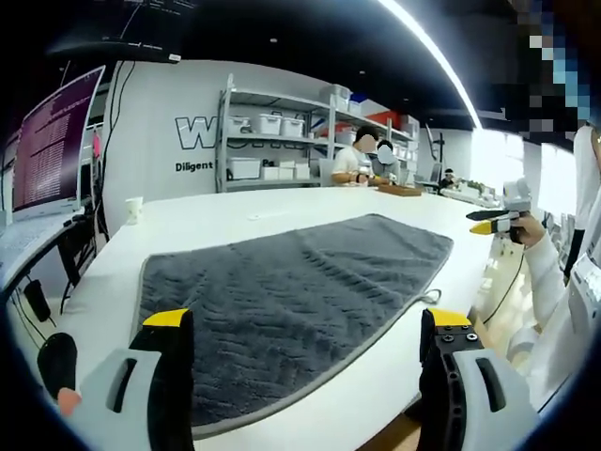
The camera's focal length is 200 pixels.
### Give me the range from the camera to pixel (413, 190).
4.6 ft

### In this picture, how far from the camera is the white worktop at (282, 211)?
2.3 ft

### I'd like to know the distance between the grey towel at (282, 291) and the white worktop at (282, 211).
1.5 ft

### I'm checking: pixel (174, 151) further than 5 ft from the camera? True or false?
true

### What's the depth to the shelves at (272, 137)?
7.2 ft

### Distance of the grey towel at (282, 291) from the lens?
0.9 ft

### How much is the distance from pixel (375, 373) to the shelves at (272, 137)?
7.9 ft

